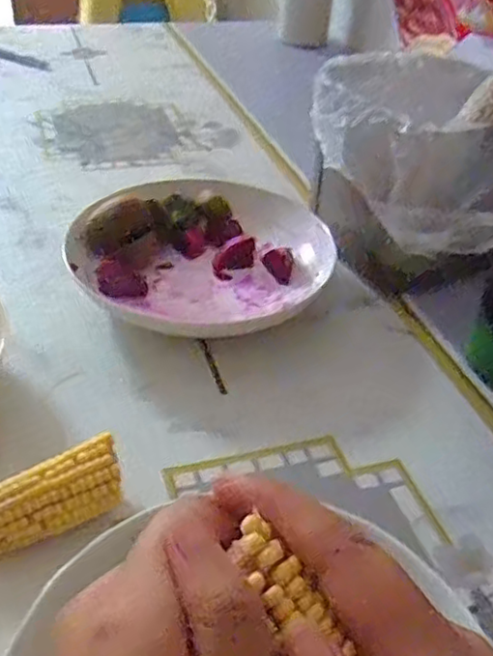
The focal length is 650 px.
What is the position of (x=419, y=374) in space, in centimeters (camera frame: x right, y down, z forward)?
(12.2, 3.3, 46.7)

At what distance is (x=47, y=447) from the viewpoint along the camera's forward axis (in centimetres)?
38.8

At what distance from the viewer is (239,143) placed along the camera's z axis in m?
0.740

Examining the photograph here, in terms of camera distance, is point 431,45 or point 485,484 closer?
point 485,484

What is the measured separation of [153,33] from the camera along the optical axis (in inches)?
40.66

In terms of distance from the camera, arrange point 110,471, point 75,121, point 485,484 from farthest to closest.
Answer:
1. point 75,121
2. point 485,484
3. point 110,471

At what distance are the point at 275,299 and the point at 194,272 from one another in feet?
0.236

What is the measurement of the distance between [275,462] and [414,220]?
195 mm

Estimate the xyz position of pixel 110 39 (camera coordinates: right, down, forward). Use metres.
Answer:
(-0.211, -0.450, 1.003)

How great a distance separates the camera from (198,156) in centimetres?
70.2

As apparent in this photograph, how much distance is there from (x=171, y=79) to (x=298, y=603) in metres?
0.829

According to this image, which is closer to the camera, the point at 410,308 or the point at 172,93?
the point at 410,308

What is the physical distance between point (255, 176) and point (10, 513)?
1.492ft

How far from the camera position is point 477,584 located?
342 mm

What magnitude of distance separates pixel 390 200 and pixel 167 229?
0.184m

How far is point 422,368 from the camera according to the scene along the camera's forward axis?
472 mm

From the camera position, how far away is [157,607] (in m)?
0.170

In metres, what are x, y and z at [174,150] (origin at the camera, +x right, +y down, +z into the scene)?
(-0.080, -0.197, 0.718)

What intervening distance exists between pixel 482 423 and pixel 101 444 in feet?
0.815

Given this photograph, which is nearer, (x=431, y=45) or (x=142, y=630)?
(x=142, y=630)

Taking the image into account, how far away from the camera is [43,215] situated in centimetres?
58.9

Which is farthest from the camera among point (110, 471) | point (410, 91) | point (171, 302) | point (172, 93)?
point (172, 93)

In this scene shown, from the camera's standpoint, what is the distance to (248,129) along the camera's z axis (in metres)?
0.774
